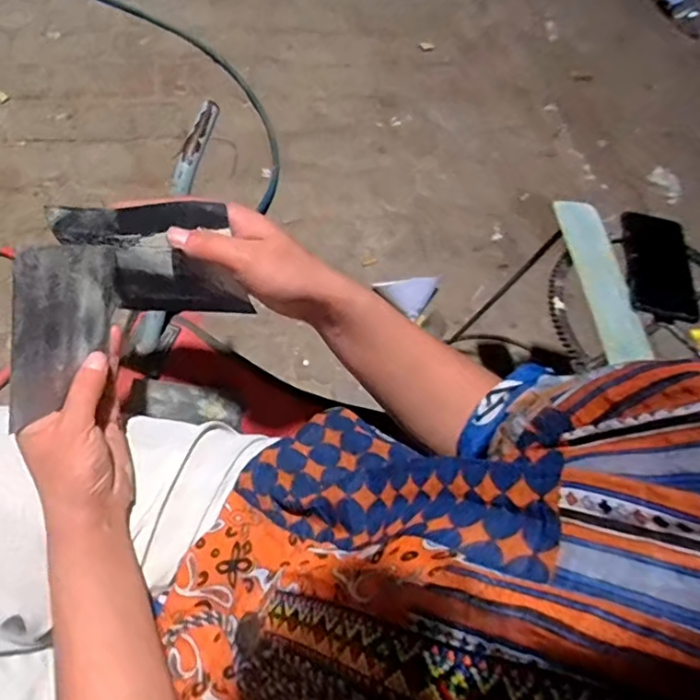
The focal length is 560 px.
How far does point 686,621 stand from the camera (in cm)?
22.2

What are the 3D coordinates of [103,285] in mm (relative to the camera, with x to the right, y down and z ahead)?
(-179, -47, 382)

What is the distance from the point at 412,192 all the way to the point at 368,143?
0.569 ft

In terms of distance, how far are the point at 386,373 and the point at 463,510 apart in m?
0.137

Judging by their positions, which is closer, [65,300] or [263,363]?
[65,300]

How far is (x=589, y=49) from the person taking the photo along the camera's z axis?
136.7 cm

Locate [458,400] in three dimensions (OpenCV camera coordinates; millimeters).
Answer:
(79, 36, 443)

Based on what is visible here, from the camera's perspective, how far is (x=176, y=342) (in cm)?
57.0

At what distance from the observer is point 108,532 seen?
1.209 ft

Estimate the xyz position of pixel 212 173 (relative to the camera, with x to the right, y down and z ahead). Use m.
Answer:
(-0.309, -0.395, 1.180)

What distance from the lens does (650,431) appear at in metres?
0.268

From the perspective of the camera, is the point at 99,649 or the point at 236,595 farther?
the point at 236,595

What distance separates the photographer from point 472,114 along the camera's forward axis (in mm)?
1312

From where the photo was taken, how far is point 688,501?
0.755 feet

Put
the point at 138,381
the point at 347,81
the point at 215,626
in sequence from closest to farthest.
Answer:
the point at 215,626
the point at 138,381
the point at 347,81

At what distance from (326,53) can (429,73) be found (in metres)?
0.266

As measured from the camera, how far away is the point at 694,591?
0.224 meters

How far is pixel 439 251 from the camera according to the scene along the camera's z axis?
1159 mm

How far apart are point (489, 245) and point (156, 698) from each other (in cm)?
102.2

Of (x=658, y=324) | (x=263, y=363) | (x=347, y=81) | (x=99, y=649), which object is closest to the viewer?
(x=99, y=649)

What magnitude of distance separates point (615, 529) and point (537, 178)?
116.2 cm

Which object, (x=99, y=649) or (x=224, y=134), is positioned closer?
(x=99, y=649)

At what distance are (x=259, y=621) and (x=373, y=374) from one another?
0.180 meters
